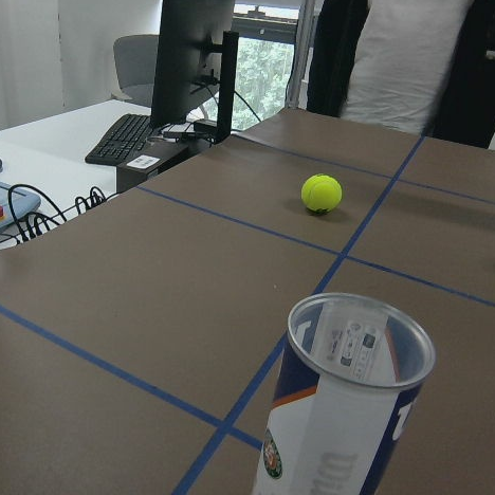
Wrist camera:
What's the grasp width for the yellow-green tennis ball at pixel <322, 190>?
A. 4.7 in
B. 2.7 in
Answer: B.
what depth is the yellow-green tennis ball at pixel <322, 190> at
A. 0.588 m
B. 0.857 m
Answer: B.
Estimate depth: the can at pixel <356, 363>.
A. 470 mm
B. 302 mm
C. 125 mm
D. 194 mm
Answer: B.
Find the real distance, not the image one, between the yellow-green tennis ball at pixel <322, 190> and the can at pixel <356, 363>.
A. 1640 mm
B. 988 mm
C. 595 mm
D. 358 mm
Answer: C.
